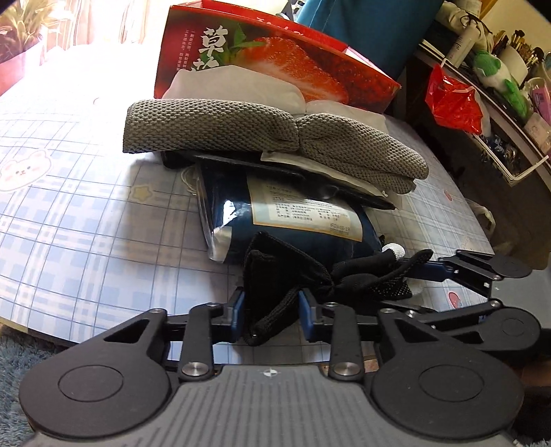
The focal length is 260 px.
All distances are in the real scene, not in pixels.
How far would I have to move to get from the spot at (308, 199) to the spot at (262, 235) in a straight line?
Measured point to point, the spot at (308, 199) and the spot at (262, 235) are 6.8 cm apart.

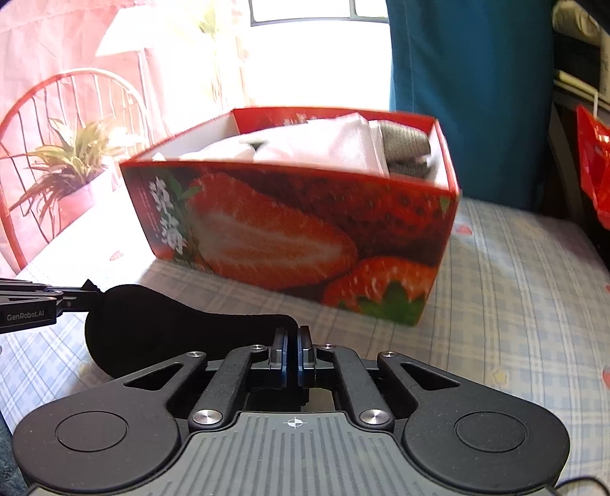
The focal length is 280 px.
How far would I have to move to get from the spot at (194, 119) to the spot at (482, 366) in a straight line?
Measured point to point, the spot at (194, 119) and the spot at (482, 366) are 82.8 cm apart.

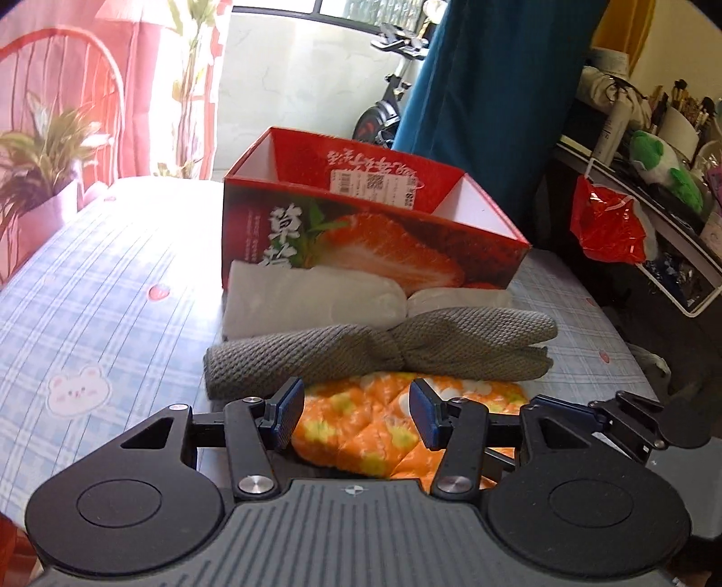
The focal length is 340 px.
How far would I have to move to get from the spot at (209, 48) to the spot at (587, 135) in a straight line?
Measured point to point, the spot at (209, 48) and the spot at (587, 135) are 96.6 cm apart.

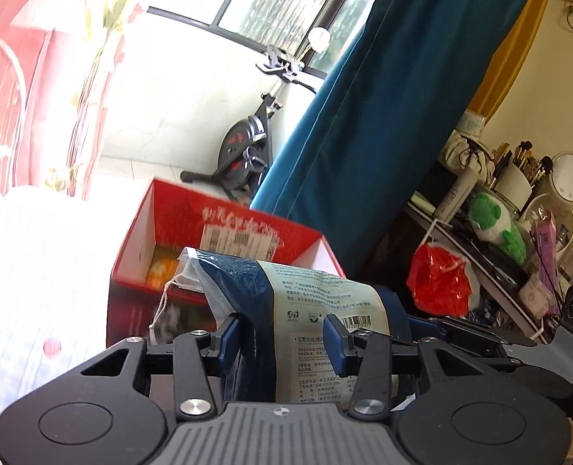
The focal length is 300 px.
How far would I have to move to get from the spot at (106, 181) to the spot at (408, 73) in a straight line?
Measured point to point, the spot at (106, 181) and the spot at (408, 73) are 160.7 cm apart.

